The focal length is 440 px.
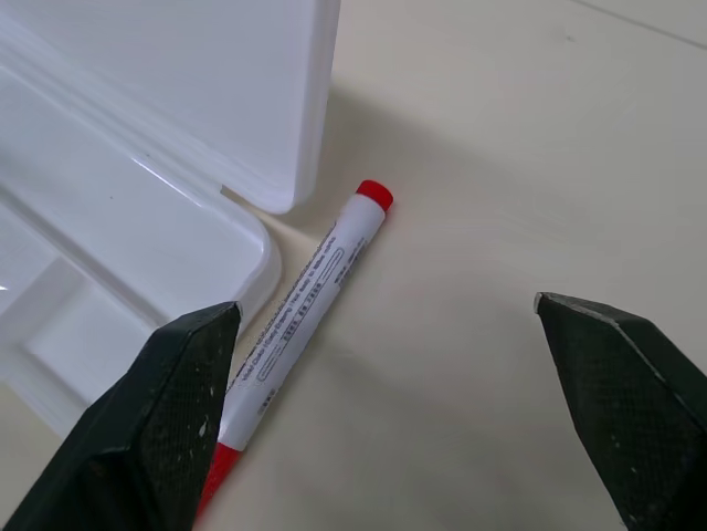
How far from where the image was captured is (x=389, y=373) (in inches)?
5.67

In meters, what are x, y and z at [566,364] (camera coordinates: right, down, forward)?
(0.045, 0.020, 0.090)

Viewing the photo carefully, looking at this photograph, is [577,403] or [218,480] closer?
[577,403]

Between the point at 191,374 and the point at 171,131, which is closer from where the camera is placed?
the point at 191,374

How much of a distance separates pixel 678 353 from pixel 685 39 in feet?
0.66

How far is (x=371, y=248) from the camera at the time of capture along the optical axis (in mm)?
160

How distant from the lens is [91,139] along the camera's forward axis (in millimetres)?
175

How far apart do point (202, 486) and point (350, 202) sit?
0.10m

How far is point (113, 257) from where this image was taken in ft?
0.51

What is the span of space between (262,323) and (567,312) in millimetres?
96

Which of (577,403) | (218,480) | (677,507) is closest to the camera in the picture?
(677,507)

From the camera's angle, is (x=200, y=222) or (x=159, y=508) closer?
(x=159, y=508)

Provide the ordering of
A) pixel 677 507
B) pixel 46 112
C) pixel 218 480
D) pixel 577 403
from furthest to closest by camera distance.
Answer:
pixel 46 112, pixel 218 480, pixel 577 403, pixel 677 507

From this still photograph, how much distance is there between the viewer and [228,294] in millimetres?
150

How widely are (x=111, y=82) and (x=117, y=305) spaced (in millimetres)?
90

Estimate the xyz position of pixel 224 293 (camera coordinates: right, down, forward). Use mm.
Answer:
(-42, 10, 150)

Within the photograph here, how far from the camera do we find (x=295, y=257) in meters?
0.16

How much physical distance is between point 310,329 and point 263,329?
16 mm

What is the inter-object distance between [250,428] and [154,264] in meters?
0.07

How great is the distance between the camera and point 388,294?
0.15m

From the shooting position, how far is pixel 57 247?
0.16 metres

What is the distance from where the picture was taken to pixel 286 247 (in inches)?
6.28

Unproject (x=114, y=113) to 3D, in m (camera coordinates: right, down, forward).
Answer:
(-0.092, -0.060, 0.171)
